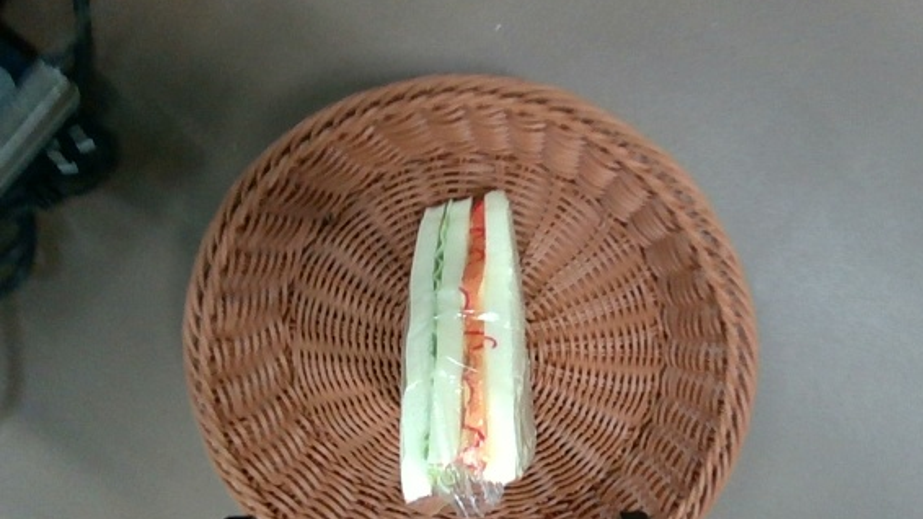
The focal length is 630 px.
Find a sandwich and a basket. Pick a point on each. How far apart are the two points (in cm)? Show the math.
Sandwich: pixel (468, 354), depth ≈ 27.5 cm
Basket: pixel (651, 364), depth ≈ 36.3 cm
Offset in the image plane ≈ 9.8 cm
Depth offset = 36.3 - 27.5 = 8.8 cm
Distance = √(offset in the image plane² + depth offset²) = √(9.8² + 8.8²) = 13.2 cm
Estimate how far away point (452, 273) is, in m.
0.30
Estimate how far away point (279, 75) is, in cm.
35.1
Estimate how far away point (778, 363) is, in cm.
36.9
